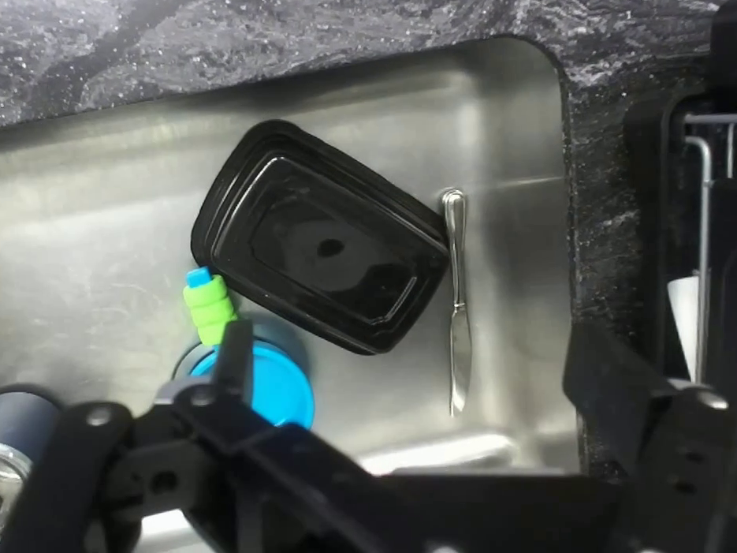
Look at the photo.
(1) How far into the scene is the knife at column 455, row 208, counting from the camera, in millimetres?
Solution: 514
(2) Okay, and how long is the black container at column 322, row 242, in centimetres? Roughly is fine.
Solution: 21
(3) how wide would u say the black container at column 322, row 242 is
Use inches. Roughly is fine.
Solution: 6
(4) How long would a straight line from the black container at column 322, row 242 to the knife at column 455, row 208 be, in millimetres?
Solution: 133
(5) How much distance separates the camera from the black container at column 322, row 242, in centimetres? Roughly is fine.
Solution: 47
